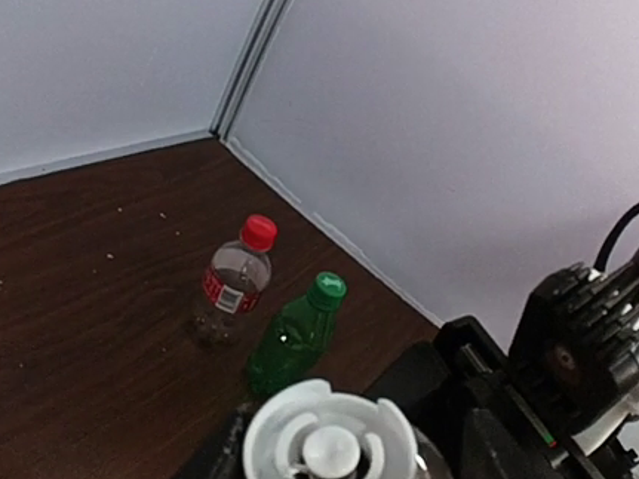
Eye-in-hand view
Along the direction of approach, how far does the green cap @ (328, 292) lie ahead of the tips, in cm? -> Approximately 27.5 centimeters.
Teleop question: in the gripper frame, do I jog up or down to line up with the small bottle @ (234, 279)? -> Down.
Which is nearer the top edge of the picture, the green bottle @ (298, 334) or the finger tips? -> The green bottle @ (298, 334).
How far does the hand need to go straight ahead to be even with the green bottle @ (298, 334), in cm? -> Approximately 27.2 centimeters.
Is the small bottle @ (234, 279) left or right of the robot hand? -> Left.
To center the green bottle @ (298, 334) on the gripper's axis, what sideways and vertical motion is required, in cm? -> 5.5 centimeters to the left, 22.3 centimeters down.
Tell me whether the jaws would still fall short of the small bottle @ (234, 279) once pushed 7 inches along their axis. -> Yep.
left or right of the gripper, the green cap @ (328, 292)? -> Left.
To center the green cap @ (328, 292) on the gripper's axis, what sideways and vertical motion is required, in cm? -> 2.7 centimeters to the left, 17.5 centimeters down.
